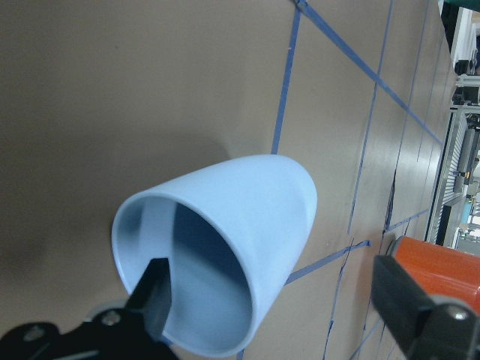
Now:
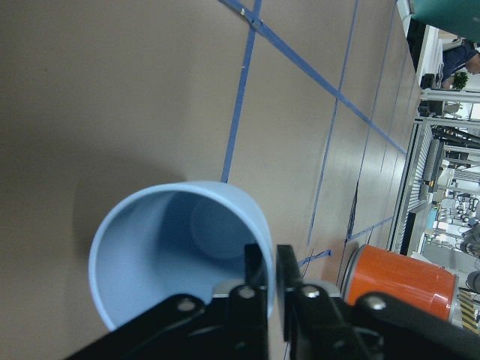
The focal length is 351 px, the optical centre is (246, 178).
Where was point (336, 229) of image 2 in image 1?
[374, 219]
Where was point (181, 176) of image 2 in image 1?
[236, 156]
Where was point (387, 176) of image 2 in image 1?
[423, 166]
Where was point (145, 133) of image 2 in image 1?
[201, 113]
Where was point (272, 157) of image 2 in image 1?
[316, 141]
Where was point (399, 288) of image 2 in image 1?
[441, 279]
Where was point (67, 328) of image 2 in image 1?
hidden
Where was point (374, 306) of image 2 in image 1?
on the gripper
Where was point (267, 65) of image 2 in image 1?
[311, 47]
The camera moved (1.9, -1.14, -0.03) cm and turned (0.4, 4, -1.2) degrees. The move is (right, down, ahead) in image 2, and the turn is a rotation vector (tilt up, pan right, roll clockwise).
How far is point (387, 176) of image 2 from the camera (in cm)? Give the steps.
Match in image 1: (423, 166)
Lens distortion: small
With the camera's turn undone = (423, 166) rotated by (-0.4, -4, 1.2) degrees = (393, 172)
Shift in x = 393 - 387 = 6 px, too small to triangulate
Depth: about 98.2 cm
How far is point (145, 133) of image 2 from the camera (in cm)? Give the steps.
Match in image 1: (201, 113)
Lens distortion: small
With the camera's turn undone = (201, 113) rotated by (-0.4, -4, 1.2) degrees = (177, 114)
Shift in x = 177 - 145 = 32 px
Pixels from centre = 177 - 246 = -69 px
Depth = (focal length * move right - pixels from centre * move ahead) / shift = (351 * 1.9 - (-69) * (-0.03)) / 32 = (666.9 - 2.07) / 32 = 664.83 / 32 = 20.8 cm
